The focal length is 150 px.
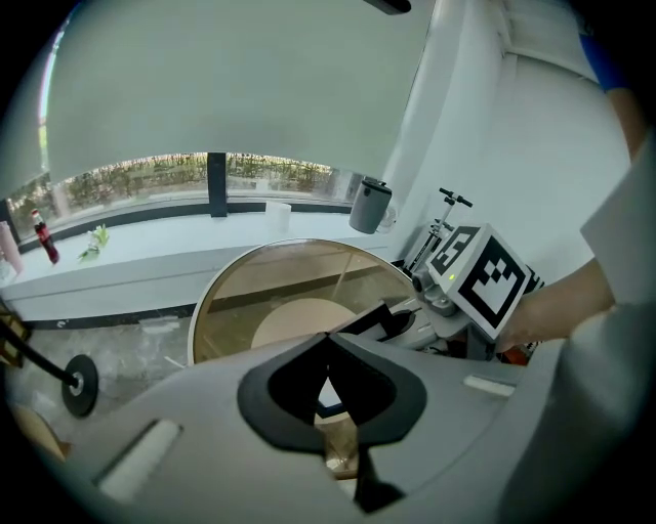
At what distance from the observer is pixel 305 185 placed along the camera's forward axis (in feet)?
3.227

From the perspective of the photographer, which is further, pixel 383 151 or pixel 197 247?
pixel 383 151

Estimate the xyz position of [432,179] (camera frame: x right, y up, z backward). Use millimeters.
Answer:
(724, 556, -900)

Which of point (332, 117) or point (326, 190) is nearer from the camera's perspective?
point (332, 117)

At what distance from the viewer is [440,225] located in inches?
40.33

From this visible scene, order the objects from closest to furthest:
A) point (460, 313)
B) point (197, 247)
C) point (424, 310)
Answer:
point (460, 313) < point (424, 310) < point (197, 247)

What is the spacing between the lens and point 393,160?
2.914 ft

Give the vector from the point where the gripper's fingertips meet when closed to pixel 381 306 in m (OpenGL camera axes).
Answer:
(0.043, 0.007, -0.031)

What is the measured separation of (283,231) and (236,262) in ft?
1.200

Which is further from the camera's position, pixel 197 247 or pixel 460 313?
pixel 197 247

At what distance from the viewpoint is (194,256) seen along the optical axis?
458mm

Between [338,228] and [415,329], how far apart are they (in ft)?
2.639

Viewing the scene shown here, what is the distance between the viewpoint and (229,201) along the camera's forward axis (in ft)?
2.274

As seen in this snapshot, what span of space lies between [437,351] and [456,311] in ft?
0.137

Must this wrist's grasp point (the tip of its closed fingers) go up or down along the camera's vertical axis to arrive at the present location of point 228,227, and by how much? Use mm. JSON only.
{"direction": "up", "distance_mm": 190}

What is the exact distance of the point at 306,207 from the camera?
3.076 ft

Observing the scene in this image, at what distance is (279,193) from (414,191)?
870mm

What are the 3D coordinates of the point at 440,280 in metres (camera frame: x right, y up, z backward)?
(0.091, -0.019, -0.111)

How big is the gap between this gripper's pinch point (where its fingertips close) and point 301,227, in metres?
0.717

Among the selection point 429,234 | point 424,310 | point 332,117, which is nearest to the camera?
point 424,310

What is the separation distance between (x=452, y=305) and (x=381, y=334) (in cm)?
7.2

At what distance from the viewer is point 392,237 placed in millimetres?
1086

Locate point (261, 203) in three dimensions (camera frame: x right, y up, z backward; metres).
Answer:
(-0.364, 0.302, -0.776)

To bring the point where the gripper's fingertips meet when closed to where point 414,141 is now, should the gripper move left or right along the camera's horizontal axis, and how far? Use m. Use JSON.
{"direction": "right", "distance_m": 0.520}

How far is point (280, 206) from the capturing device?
65.7 centimetres

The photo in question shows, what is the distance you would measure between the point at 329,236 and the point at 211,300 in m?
0.598

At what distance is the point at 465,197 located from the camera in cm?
124.2
